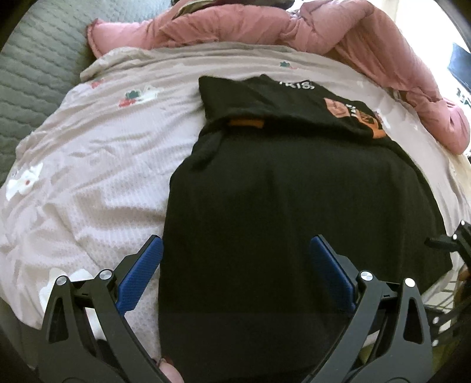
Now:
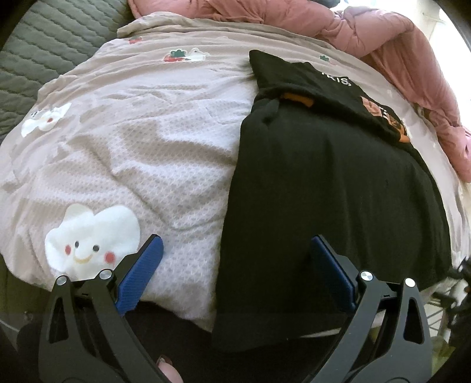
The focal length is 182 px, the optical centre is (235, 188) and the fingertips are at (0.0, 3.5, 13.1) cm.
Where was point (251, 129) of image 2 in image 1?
[176, 184]
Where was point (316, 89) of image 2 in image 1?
[266, 107]
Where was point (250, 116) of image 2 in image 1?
[181, 165]
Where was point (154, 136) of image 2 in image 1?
[100, 203]
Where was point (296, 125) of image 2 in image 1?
[237, 158]
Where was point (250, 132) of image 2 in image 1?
[175, 188]
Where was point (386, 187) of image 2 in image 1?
[352, 204]
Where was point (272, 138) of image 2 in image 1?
[199, 187]
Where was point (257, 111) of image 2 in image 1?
[191, 156]
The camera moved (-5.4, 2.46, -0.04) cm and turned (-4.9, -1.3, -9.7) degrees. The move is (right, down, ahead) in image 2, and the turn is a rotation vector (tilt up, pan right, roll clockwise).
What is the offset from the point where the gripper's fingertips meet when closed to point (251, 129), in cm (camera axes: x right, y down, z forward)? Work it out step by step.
In image 1: (176, 184)
Lens distortion: small
Without the rotation = (176, 184) rotated by (4.9, 1.3, 9.7) degrees = (183, 159)
Parallax in x = 183 - 251 = -68 px
Pixels from centre = 183 - 235 = -52 px
Depth = (focal length * move right - pixels from centre * move ahead) / parallax = (182 * (-5.4) - (-52) * (-0.04)) / (-68) = (-982.8 - 2.08) / (-68) = -984.88 / (-68) = 14.5 cm
Right of the camera ≈ 1.3 cm
Down from the camera ≈ -4.9 cm
From the fingertips = (right, down, depth) - fingertips = (1.3, -4.9, 14.5) - (0.0, 3.5, 13.1) = (1.3, -8.4, 1.4) cm
Between the fingers? no
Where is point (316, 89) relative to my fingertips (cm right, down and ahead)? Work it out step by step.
In image 1: (266, 107)
Lens distortion: too large to triangulate
Estimated depth ≈ 22.9 cm
Right of the camera ≈ 12.5 cm
Down from the camera ≈ -15.1 cm
From the fingertips = (right, down, depth) - fingertips = (12.5, -15.1, 22.9) - (0.0, 3.5, 13.1) = (12.5, -18.6, 9.8) cm
Between the fingers? no
